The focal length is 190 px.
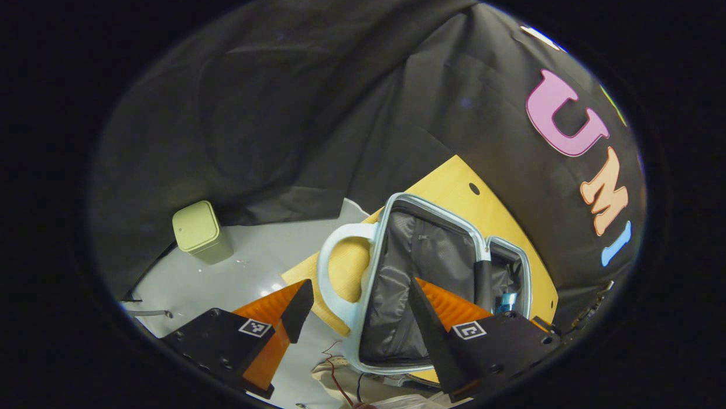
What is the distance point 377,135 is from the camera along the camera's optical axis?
774mm

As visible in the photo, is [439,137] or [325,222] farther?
[325,222]

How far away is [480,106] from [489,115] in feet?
0.150

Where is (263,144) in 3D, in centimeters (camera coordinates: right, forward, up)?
(-30.1, 48.2, 20.6)

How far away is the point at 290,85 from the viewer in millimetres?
354

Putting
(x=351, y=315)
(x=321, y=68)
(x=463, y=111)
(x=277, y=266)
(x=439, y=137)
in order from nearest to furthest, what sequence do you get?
(x=351, y=315) → (x=321, y=68) → (x=463, y=111) → (x=439, y=137) → (x=277, y=266)

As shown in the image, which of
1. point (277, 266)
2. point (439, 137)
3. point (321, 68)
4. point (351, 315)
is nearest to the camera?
point (351, 315)

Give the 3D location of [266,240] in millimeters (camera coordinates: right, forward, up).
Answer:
(-486, 841, -204)

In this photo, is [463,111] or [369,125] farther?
[369,125]

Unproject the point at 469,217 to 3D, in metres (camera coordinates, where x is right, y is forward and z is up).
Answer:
(0.299, 0.463, -0.039)

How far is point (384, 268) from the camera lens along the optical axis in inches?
9.16

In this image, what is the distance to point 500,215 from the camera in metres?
0.546

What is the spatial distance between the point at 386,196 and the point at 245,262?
830mm

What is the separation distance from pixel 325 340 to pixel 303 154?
3.107ft

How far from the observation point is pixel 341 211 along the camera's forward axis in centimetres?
110.3

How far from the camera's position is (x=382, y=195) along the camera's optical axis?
3.316 feet

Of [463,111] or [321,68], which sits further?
[463,111]

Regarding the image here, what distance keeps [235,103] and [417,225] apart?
0.493 metres

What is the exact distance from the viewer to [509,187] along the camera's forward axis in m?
0.556

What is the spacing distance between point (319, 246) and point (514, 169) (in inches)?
38.50

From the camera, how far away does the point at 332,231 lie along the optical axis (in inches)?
39.97

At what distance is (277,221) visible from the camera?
878 millimetres

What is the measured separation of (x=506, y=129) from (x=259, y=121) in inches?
30.52
